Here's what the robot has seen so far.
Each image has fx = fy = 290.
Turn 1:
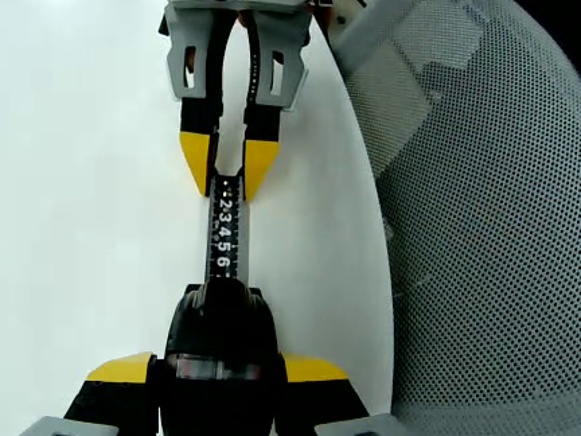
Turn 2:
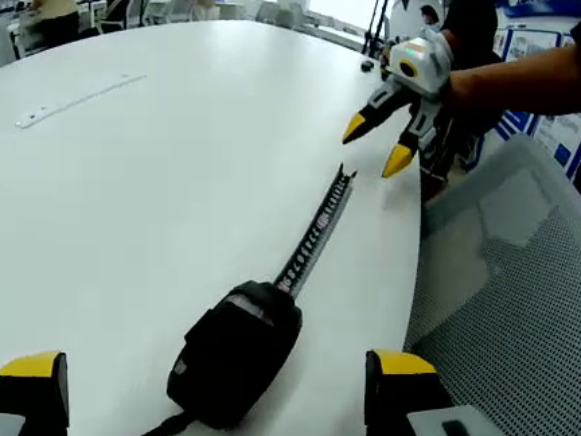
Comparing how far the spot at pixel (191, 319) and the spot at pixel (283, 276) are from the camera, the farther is the spot at pixel (283, 276).
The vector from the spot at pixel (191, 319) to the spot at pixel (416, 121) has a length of 0.358 metres.
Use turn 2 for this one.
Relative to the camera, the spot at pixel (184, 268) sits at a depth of 0.222 metres.
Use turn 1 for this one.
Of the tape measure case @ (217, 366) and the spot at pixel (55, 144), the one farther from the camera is the spot at pixel (55, 144).
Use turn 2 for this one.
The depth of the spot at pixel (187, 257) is 0.230 metres.
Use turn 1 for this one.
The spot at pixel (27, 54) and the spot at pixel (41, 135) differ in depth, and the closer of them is the spot at pixel (41, 135).
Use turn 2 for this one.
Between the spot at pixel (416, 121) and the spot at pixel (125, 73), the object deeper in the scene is the spot at pixel (125, 73).
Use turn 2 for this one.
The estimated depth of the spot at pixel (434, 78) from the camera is 0.309 metres.
